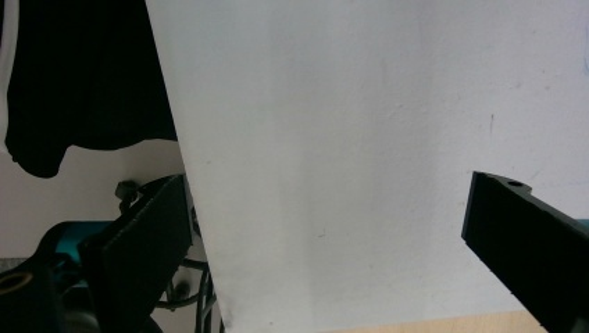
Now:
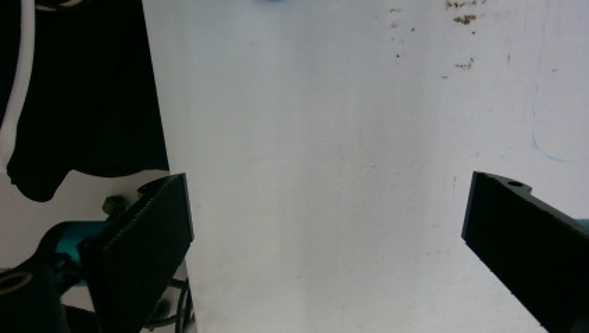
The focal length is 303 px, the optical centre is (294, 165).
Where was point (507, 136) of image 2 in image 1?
[554, 62]
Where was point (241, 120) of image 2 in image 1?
[248, 62]
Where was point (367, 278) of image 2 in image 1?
[396, 233]
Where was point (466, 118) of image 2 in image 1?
[505, 44]
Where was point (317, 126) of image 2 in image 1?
[334, 64]
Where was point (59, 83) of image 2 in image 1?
[48, 47]
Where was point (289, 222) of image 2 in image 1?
[308, 176]
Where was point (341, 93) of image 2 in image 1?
[359, 23]
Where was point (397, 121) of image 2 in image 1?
[426, 52]
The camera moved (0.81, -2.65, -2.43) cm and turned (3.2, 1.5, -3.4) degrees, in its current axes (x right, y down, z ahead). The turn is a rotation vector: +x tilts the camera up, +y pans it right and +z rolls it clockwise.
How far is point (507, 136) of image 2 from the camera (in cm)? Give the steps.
Same point in image 1: (554, 62)
Lens distortion: small
Without the rotation = (554, 62) rotated by (-3.2, -1.5, 3.4) degrees = (542, 97)
Disparity in y = 97 - 136 = -39 px
Pixels from centre = 97 - 165 = -68 px
Depth = (focal length · move down - pixels from centre · move ahead) / disparity = (303 · (-2.65) - (-68) · (-2.43)) / (-39) = (-802.95 - 165.24) / (-39) = -968.19 / (-39) = 24.8 cm
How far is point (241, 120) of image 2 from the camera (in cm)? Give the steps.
Same point in image 1: (248, 62)
Lens distortion: small
Without the rotation = (248, 62) rotated by (-3.2, -1.5, 3.4) degrees = (246, 77)
Disparity in y = 77 - 120 = -43 px
Pixels from centre = 77 - 165 = -88 px
Depth = (focal length · move down - pixels from centre · move ahead) / disparity = (303 · (-2.65) - (-88) · (-2.43)) / (-43) = (-802.95 - 213.84) / (-43) = -1016.79 / (-43) = 23.6 cm
